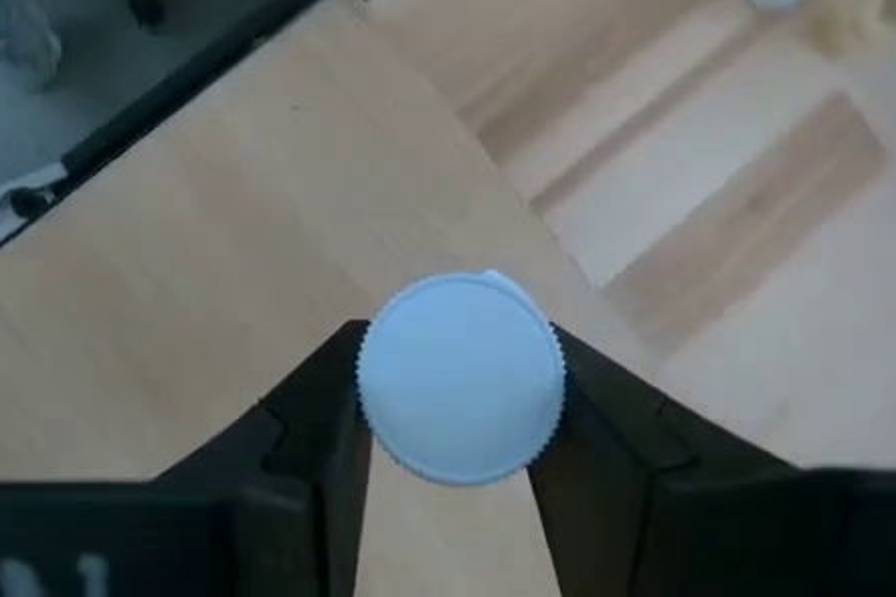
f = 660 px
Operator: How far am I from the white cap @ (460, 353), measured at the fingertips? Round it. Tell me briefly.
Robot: roughly 3 cm
